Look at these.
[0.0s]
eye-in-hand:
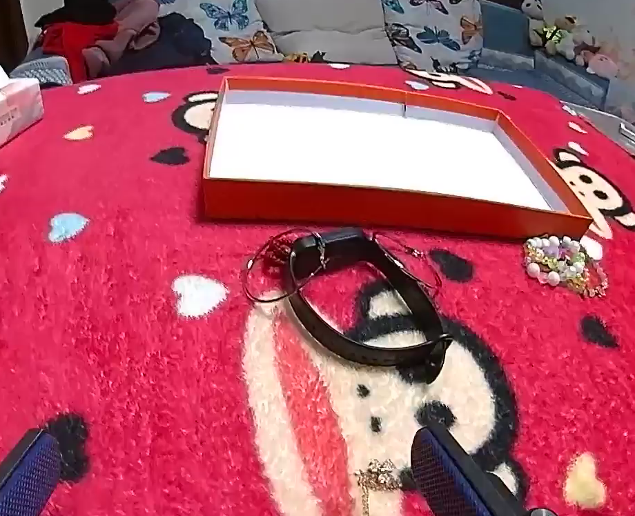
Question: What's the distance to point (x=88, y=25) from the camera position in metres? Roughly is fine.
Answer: around 1.17 m

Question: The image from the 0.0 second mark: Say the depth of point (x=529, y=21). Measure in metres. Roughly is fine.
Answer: around 2.01 m

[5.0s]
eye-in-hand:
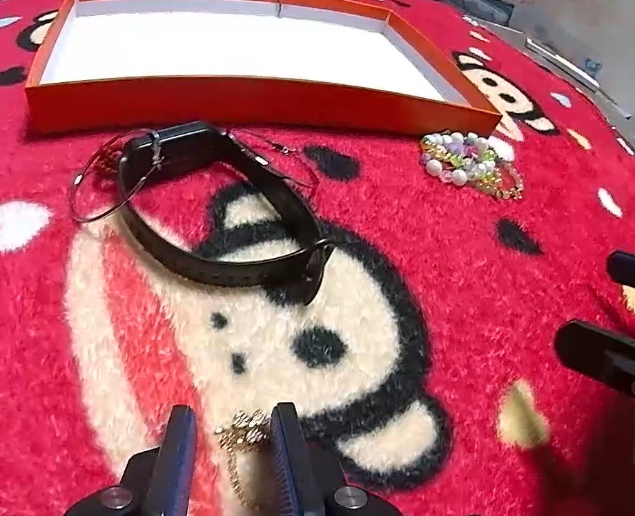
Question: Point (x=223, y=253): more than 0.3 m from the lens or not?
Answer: no

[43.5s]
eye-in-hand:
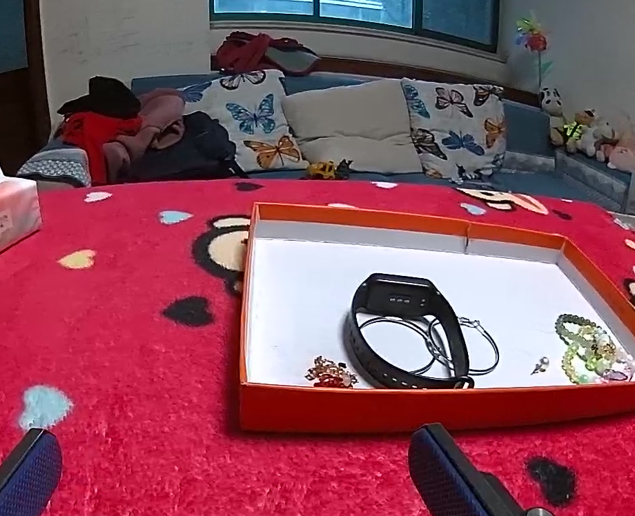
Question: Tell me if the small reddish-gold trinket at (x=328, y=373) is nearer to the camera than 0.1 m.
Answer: no

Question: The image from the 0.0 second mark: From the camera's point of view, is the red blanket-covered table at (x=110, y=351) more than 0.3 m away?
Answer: no

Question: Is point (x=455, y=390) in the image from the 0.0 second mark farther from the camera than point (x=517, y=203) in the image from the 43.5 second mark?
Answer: no

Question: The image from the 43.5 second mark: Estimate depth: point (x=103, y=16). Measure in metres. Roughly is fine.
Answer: around 1.53 m

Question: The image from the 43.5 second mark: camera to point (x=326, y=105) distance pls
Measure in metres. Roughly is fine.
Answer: around 1.74 m

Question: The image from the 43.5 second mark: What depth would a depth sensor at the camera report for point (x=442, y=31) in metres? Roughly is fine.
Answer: around 2.64 m

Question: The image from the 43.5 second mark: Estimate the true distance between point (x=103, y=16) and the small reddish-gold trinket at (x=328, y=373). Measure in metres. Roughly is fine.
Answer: around 2.00 m

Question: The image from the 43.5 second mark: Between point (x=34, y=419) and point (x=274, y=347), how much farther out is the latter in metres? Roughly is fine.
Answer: around 0.07 m

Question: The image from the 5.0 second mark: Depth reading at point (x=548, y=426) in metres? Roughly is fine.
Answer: around 0.15 m

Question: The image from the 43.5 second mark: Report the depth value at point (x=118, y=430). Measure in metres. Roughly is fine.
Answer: around 0.16 m

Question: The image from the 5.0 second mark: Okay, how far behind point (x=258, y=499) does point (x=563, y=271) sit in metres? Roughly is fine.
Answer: around 0.11 m

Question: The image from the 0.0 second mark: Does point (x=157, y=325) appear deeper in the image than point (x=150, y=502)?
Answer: yes

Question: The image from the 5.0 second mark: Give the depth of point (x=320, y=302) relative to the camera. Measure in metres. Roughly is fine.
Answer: around 0.16 m

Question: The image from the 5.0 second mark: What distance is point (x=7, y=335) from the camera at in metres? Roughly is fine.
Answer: around 0.12 m

